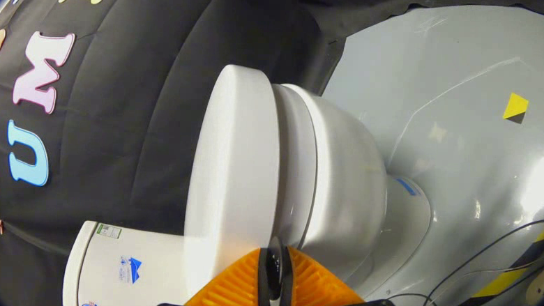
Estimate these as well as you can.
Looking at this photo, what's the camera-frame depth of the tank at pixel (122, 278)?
~0.289 m

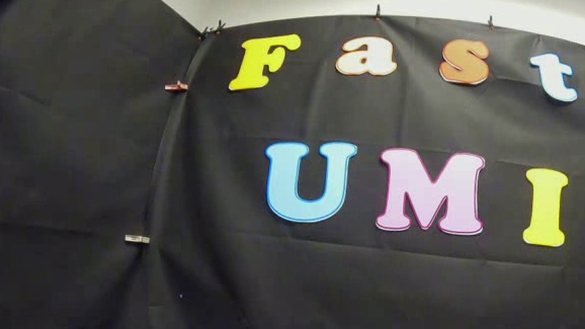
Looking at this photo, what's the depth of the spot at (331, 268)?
~0.969 m

